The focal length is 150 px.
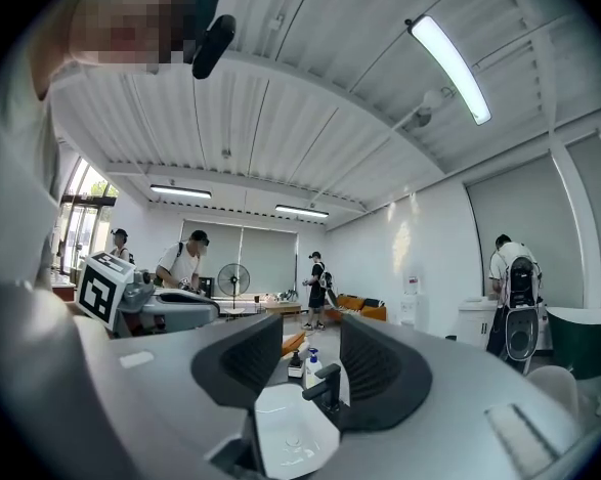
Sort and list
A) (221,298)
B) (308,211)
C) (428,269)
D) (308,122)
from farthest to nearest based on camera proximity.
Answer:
(221,298), (308,211), (428,269), (308,122)

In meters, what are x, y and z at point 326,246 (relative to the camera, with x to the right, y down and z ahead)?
(0.830, 0.200, 4.960)

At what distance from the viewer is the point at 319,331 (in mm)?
2992

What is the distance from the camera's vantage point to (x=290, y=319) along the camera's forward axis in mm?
3595

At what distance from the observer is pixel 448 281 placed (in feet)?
5.627

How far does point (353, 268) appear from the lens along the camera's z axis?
375.5 centimetres

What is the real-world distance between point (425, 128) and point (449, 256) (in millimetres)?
1840

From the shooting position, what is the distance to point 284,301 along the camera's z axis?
403.7 cm

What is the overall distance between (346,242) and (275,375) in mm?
3801

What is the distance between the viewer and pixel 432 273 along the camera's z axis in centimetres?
197.8

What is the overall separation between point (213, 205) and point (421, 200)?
182.59 inches

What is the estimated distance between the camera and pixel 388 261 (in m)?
2.821

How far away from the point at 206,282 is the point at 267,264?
5.477 feet

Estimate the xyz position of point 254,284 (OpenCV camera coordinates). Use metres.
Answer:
(-1.272, 1.205, 4.105)

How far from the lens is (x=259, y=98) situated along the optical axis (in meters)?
1.164

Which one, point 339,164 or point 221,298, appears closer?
point 339,164

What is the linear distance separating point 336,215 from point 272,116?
3121 mm

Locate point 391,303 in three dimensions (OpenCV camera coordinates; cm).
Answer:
(178.7, 126.8, 263.8)

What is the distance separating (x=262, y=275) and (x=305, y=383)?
12.583 feet

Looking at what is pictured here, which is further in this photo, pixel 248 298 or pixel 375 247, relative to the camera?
pixel 248 298

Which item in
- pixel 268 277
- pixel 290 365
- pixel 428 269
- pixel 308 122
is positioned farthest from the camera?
pixel 268 277

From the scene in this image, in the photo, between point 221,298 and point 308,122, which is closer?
point 308,122

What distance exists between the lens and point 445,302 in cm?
170.5
